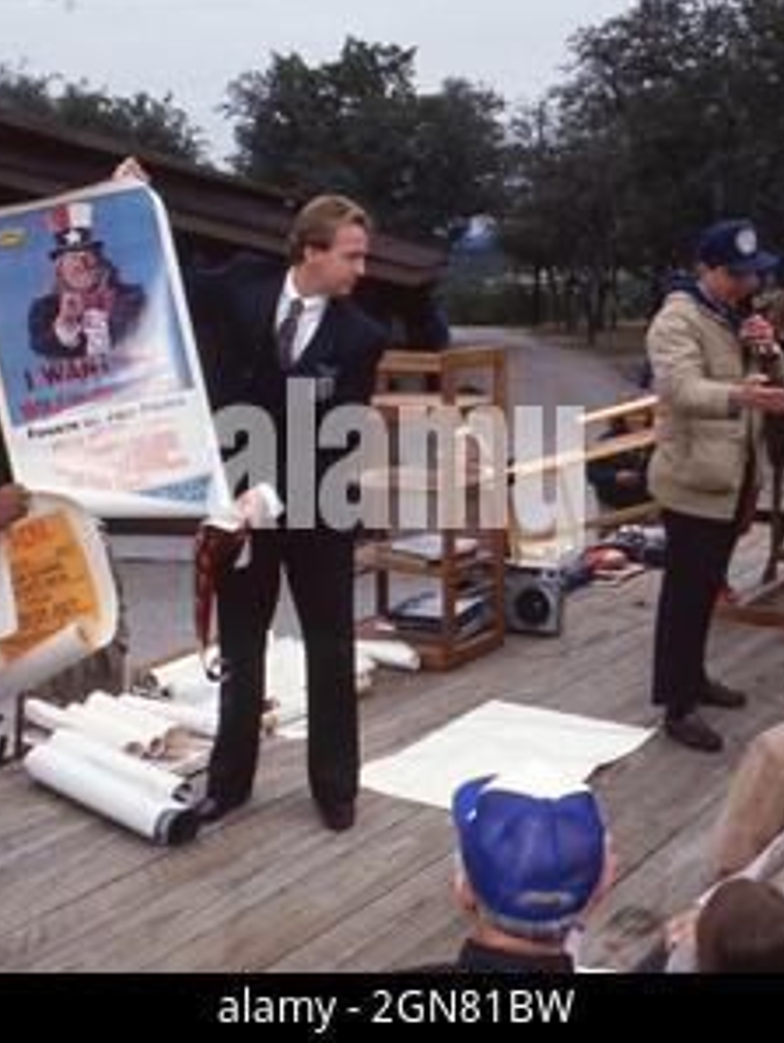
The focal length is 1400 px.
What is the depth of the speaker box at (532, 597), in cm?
639.8
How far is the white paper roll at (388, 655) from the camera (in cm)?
580.5
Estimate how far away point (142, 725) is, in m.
4.86
